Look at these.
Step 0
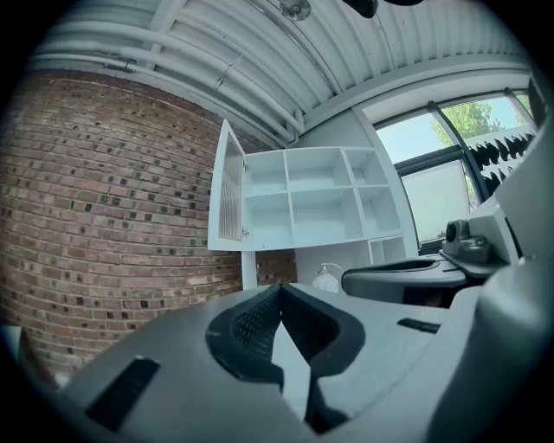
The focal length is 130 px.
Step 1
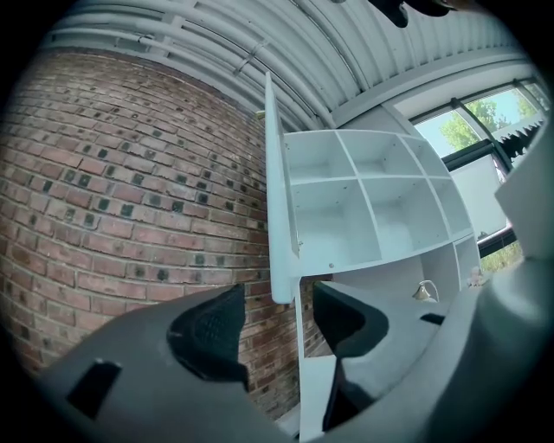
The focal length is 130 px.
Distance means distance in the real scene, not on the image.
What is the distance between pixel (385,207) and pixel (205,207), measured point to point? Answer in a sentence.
The direct distance between pixel (385,207) and pixel (205,207) works out to 93.0 cm.
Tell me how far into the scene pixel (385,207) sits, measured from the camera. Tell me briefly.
Looking through the camera, pixel (385,207) is about 63.5 cm away.
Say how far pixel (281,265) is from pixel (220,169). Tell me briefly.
Pixel (281,265) and pixel (220,169) sit about 62.2 cm from each other.
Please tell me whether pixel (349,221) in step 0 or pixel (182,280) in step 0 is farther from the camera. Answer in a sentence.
As for pixel (349,221) in step 0 and pixel (182,280) in step 0, the farther away is pixel (349,221) in step 0.
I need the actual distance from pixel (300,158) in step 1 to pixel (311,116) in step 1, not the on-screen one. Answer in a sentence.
Taking depth into account, pixel (300,158) in step 1 and pixel (311,116) in step 1 are 98.8 cm apart.
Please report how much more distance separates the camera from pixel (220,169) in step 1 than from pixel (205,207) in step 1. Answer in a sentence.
Measured from the camera, pixel (220,169) in step 1 sits behind pixel (205,207) in step 1 by 10.0 cm.
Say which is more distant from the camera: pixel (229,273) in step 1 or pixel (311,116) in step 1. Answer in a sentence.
For pixel (229,273) in step 1 versus pixel (311,116) in step 1, the deeper object is pixel (311,116) in step 1.
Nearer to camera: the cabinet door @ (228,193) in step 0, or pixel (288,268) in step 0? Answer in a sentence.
Of the cabinet door @ (228,193) in step 0 and pixel (288,268) in step 0, the lower depth value goes to the cabinet door @ (228,193) in step 0.
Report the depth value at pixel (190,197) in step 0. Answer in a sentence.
The camera sees pixel (190,197) in step 0 at a depth of 76.5 cm.
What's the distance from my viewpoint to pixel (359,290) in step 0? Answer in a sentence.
Relative to the camera, pixel (359,290) in step 0 sits at a depth of 10.1 cm.
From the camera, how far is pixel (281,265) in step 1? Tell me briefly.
The depth of pixel (281,265) in step 1 is 11.2 cm.
